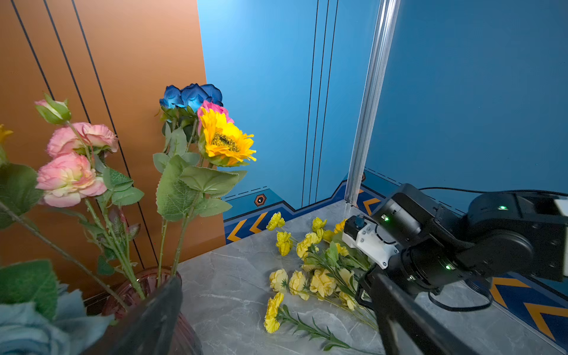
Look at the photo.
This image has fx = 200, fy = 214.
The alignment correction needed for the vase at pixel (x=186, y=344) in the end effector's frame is 15.9 cm left and 31.6 cm down.
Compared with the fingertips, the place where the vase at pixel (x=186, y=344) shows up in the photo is lower.
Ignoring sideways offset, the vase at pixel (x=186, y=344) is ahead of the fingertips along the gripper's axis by 12.1 cm.
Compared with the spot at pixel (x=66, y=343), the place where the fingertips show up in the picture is higher.
